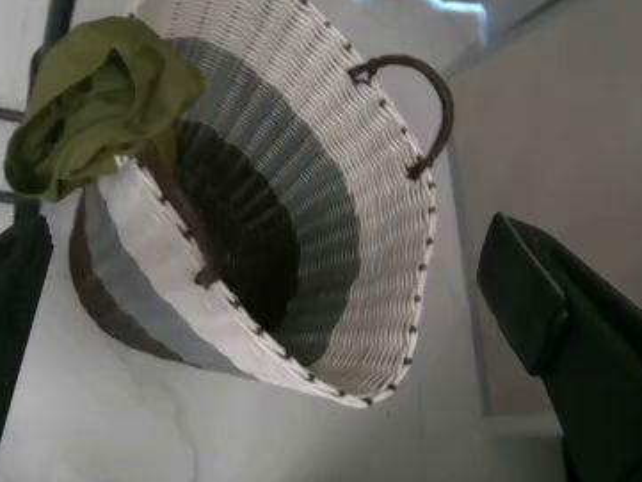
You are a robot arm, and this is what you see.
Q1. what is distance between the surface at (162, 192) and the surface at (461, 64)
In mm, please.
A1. around 1088 mm

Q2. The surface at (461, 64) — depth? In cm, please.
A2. around 140.8 cm

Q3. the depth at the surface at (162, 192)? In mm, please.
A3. around 492 mm

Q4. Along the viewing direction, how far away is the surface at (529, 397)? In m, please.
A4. around 1.131 m

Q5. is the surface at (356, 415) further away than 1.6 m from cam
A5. no

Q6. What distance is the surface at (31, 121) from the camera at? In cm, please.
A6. around 50.8 cm

